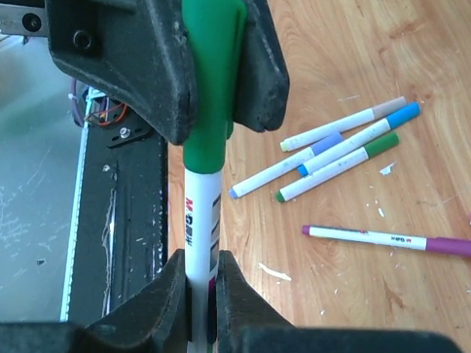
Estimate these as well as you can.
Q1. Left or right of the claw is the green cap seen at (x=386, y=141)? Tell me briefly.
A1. Right, as far as I can tell.

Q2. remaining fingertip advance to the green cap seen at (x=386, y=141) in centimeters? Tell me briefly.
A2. Around 18.9 cm to go.

